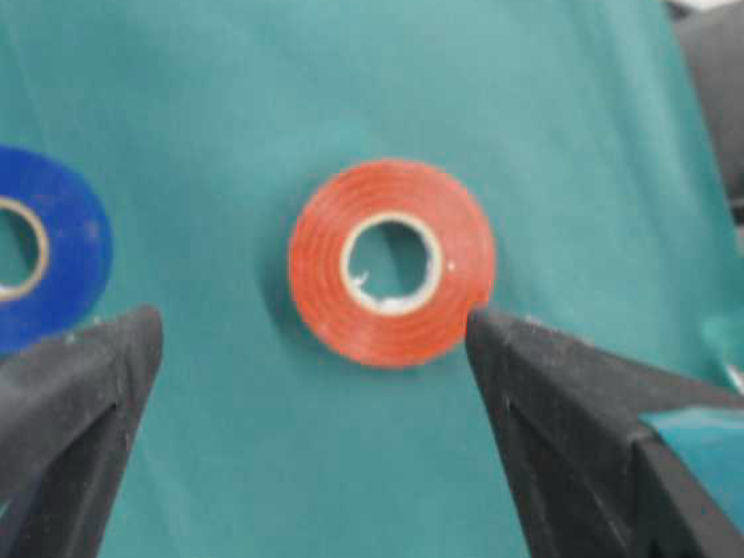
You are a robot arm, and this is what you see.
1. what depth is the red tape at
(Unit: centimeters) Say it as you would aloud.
thirty-one centimetres
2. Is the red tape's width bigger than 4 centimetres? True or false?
true
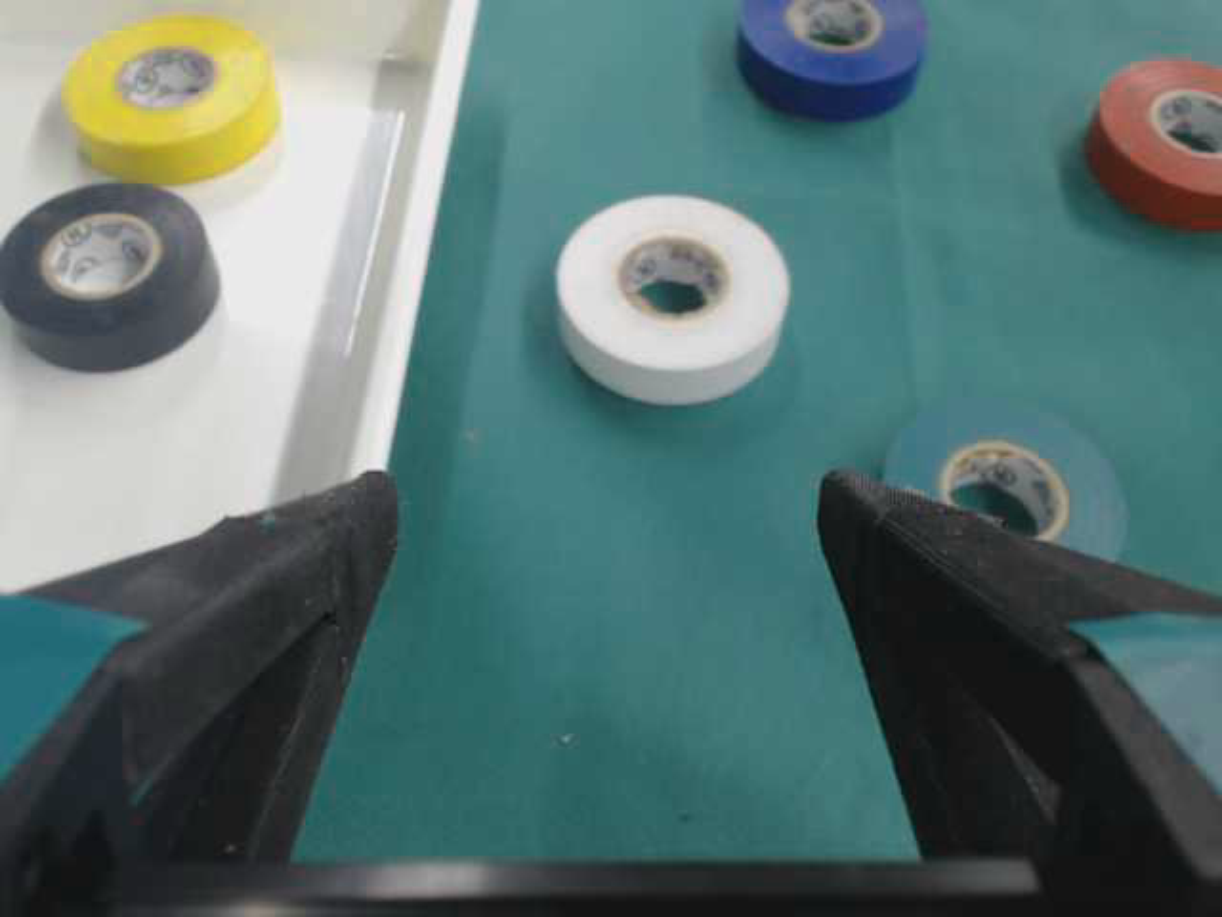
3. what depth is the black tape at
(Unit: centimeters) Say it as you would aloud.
thirty-eight centimetres
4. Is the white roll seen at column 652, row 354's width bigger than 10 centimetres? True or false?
false
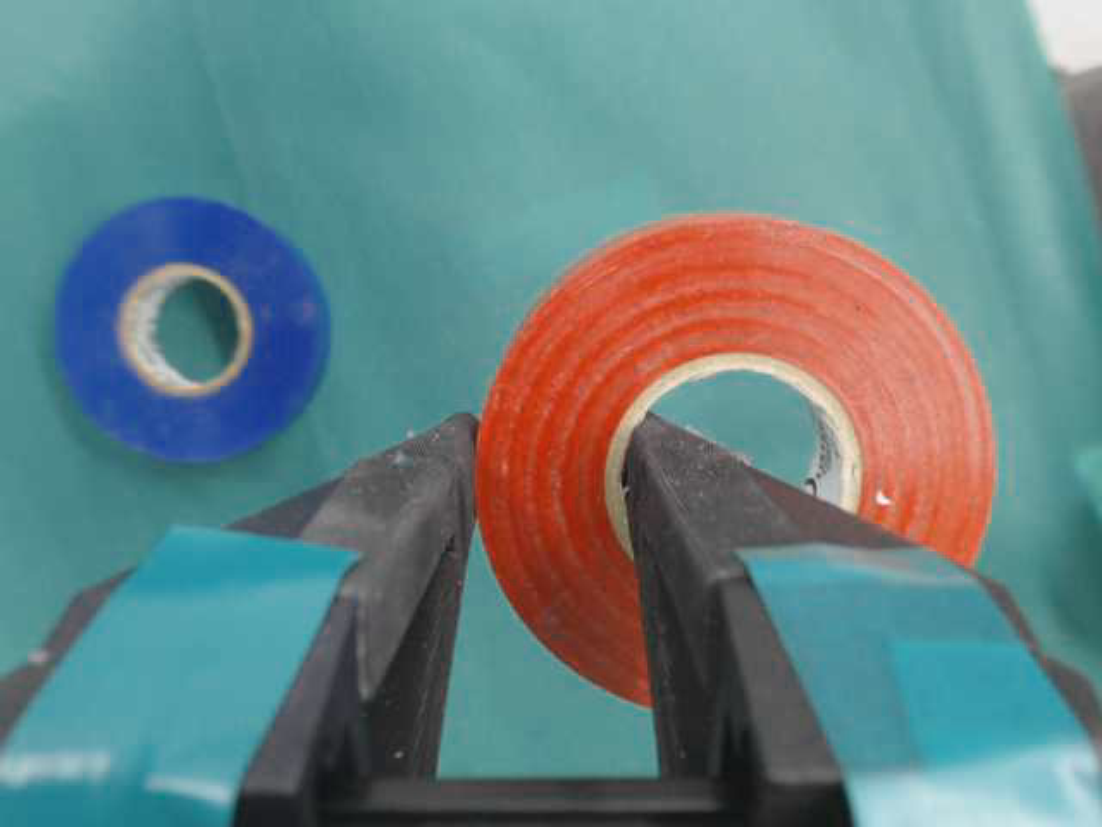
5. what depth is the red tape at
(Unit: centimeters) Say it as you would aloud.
fourteen centimetres
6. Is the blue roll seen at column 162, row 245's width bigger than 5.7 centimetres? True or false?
true
